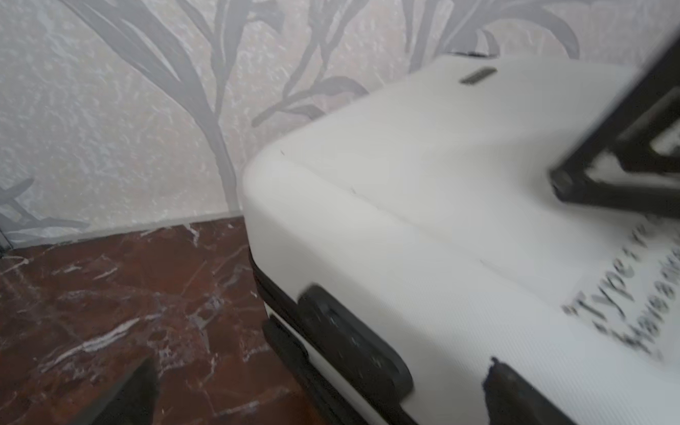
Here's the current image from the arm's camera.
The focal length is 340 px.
For point (174,368) versus point (47,317), the deeper object is point (47,317).
The real-world distance between point (174,368) and point (559,325) is approximately 36.0 centimeters.
Between point (648,96) and point (151,347), the lens is nearest to point (648,96).
Seen from the camera, point (432,105) lies at a depth of 29.1 centimeters.
As for point (559,325) and point (475,64), the farther away is point (475,64).
